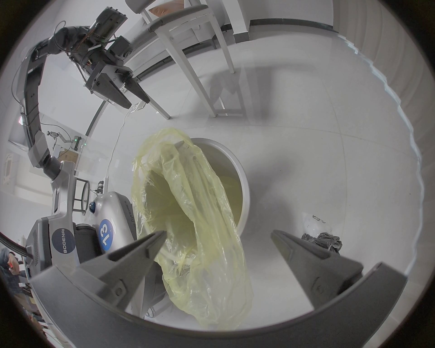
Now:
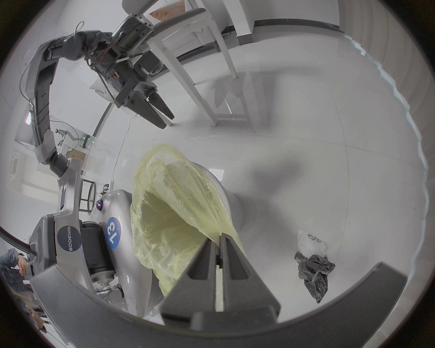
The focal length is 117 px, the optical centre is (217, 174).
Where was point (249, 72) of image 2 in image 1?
[244, 68]
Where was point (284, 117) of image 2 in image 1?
[282, 109]
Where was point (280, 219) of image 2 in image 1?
[283, 204]
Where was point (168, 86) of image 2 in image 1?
[164, 82]
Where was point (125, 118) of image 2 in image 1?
[119, 115]
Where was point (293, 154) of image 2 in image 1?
[291, 141]
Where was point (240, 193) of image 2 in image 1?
hidden
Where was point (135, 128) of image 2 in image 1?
[130, 124]
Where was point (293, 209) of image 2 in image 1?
[296, 193]
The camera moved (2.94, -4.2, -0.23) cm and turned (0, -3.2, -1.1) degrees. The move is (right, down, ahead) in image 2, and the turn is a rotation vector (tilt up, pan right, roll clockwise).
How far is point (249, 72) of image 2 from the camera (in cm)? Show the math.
Same point in image 1: (244, 68)
Lens distortion: too large to triangulate
Estimated depth ≈ 55.1 cm
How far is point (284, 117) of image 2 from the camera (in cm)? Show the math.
Same point in image 1: (282, 109)
Lens distortion: too large to triangulate
Estimated depth ≈ 39.9 cm
